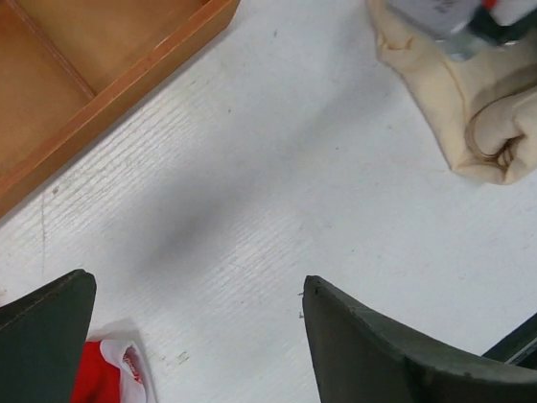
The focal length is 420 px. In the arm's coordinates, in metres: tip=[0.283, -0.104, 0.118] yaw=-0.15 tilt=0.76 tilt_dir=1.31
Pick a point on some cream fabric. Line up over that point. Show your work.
Cream fabric: at (504, 114)
Spot straight below the gripper: (184, 240)
Offset right in the image ≈ 0.177 m
Offset up in the image ≈ 0.075 m
Image right, in the arm's axes = (cos(yaw), sin(yaw)) = (cos(-0.15), sin(-0.15)) = (0.989, -0.149)
Image up, in the arm's axes = (-sin(yaw), cos(yaw)) = (0.149, 0.989)
Move = offset right × image right + offset up × image up = 0.177 × (0.989, -0.149) + 0.075 × (0.149, 0.989) = (0.186, 0.048) m
Goal = tip + move = (0.283, -0.104) + (0.186, 0.048) = (0.469, -0.056) m
Distance to move = √(0.186² + 0.048²) = 0.192 m
Already lined up (within 0.02 m)? 0.192 ≥ 0.02, so no
